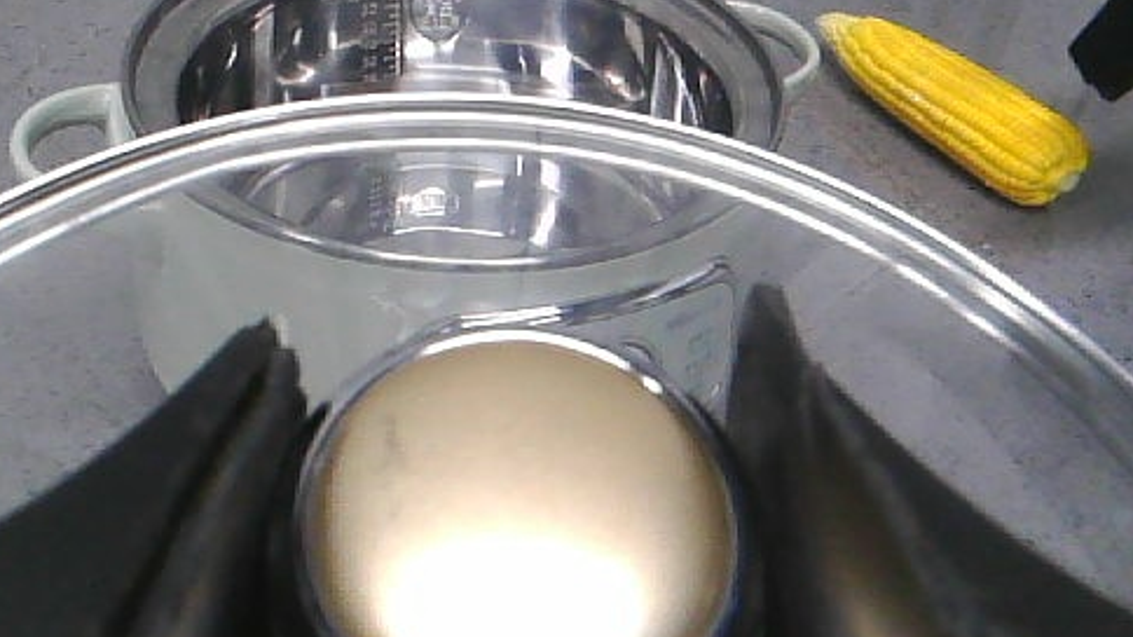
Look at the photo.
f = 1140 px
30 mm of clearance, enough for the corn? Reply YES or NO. NO
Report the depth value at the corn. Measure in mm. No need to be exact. The camera is 584 mm from the corn.
